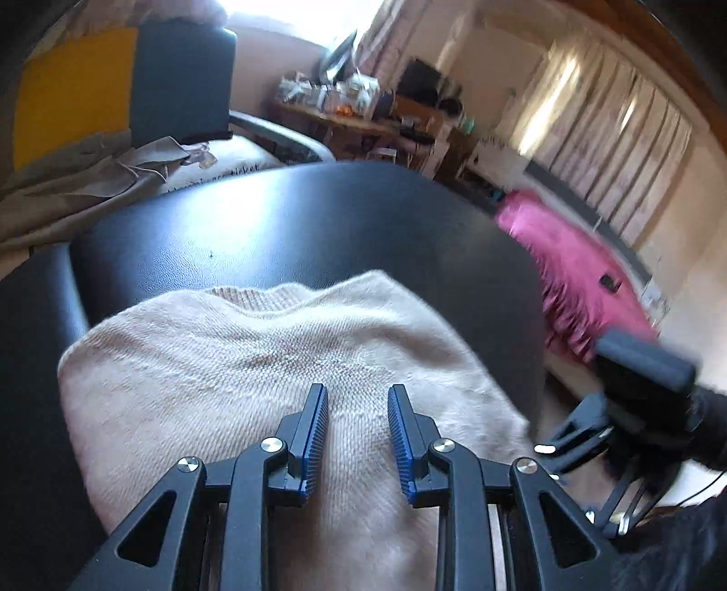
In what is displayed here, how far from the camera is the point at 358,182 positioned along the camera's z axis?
54.3 centimetres

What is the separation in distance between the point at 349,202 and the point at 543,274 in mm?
858

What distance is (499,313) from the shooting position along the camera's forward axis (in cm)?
39.6

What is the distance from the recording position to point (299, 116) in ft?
3.349

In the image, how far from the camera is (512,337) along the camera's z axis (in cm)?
36.9

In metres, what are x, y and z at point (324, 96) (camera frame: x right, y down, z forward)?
(-0.156, -1.021, 1.015)

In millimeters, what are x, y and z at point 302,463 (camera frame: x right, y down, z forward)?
(-17, 45, 75)

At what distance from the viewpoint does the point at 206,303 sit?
0.602 ft

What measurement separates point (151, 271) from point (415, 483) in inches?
11.33

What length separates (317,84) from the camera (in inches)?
41.46

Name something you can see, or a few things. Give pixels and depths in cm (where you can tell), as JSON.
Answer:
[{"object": "sweater", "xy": [255, 364]}, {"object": "black table", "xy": [273, 218], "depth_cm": 34.7}]

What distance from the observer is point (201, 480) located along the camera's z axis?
62 mm

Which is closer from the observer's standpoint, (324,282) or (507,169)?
(324,282)

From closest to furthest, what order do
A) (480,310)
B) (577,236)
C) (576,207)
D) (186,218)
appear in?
(186,218) < (480,310) < (577,236) < (576,207)

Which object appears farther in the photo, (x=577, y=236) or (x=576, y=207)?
(x=576, y=207)

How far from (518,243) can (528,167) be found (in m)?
2.264

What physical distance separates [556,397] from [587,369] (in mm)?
254

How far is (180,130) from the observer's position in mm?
582
